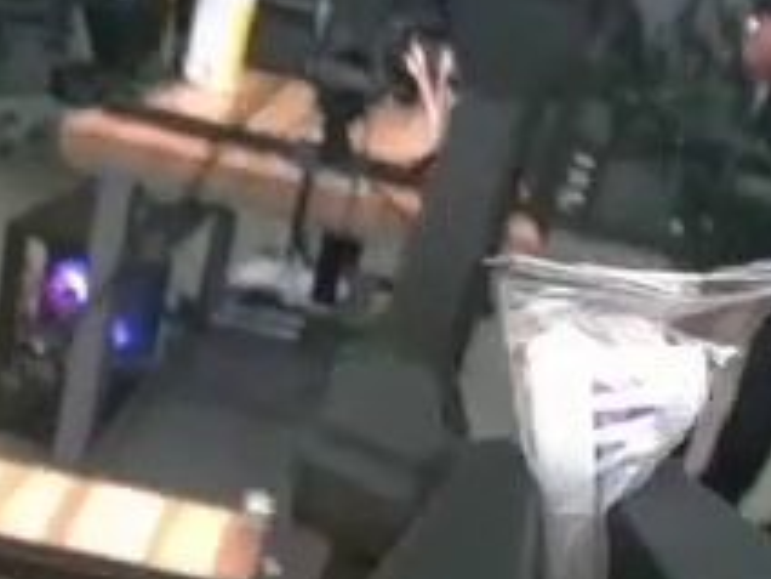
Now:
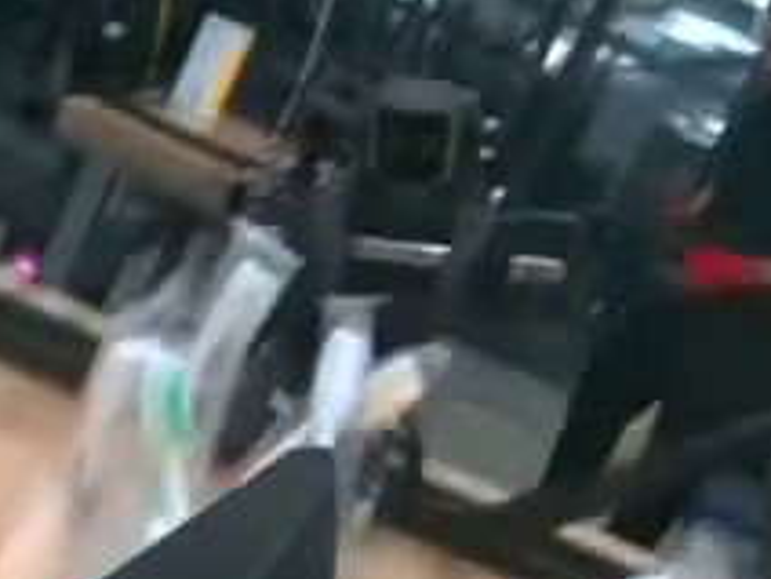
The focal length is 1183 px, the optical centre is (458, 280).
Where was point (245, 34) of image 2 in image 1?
out of view
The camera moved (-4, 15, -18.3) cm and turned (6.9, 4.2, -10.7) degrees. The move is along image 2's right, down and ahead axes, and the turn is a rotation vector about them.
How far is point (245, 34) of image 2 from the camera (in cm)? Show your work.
Same point in image 1: out of view, so can't triangulate
Depth ~ 253.8 cm
